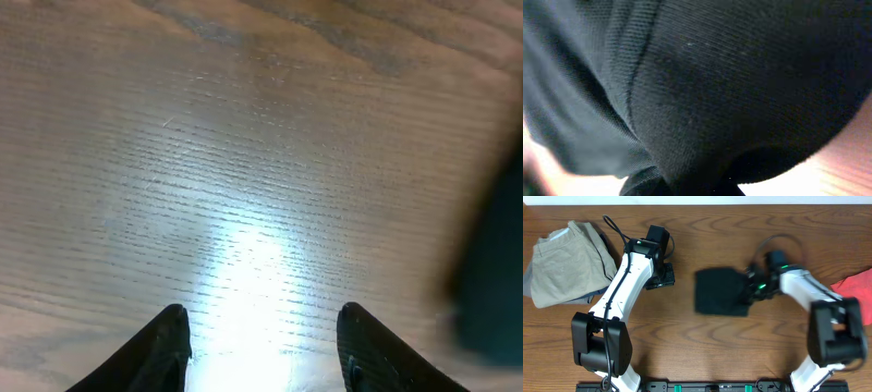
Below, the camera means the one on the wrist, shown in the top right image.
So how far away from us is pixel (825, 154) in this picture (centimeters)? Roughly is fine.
9 cm
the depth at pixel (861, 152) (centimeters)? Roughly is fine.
8 cm
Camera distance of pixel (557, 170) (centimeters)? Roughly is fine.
29 cm
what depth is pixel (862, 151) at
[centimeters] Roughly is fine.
8 cm
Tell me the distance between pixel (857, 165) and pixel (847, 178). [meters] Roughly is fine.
0.01 m
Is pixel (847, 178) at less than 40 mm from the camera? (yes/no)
no
